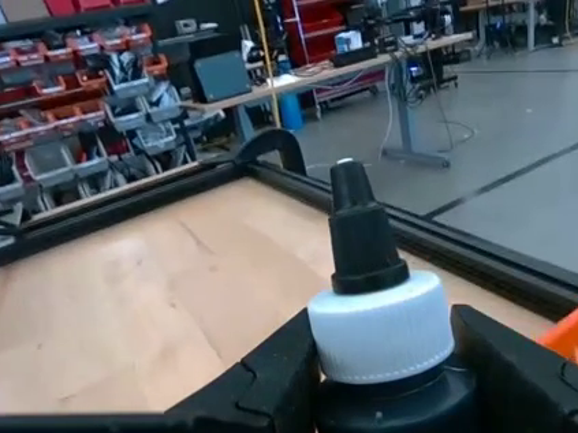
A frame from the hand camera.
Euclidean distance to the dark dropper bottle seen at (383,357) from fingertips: 1 inch.
